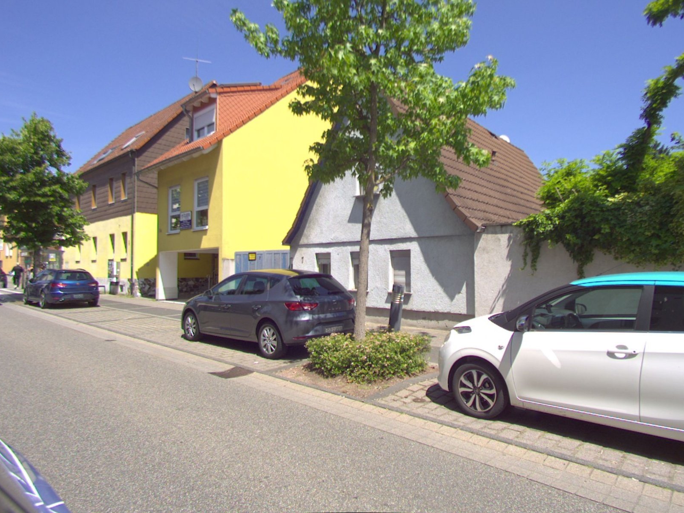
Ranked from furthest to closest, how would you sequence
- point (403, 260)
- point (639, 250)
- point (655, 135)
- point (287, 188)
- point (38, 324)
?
point (287, 188) > point (38, 324) > point (403, 260) > point (655, 135) > point (639, 250)

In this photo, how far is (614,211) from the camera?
686 centimetres

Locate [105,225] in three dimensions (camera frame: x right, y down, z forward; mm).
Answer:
(-13007, -1655, 24098)

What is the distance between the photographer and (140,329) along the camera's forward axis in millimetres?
10455

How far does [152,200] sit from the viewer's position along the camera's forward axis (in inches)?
858

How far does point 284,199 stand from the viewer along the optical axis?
17597mm

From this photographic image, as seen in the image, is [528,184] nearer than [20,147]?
Yes

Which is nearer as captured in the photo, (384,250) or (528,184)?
(384,250)

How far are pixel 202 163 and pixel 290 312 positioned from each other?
11581 mm

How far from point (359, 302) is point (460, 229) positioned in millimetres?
4081

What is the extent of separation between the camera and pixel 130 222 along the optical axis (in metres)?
21.7

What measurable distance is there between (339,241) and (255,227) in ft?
18.9

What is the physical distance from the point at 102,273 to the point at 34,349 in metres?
18.0

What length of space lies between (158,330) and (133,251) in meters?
12.5

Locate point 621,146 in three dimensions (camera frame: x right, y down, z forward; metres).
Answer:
(5.10, -1.94, 7.58)

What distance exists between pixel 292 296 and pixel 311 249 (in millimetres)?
5907

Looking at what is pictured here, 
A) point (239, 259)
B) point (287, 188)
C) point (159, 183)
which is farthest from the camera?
point (159, 183)

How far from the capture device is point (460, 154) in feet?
20.8

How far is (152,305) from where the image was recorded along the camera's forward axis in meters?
17.2

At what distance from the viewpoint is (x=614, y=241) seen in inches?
273

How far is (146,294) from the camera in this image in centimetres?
2148

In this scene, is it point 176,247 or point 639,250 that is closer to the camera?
point 639,250

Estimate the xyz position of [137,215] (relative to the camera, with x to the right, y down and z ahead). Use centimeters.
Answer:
(-1001, -194, 2132)
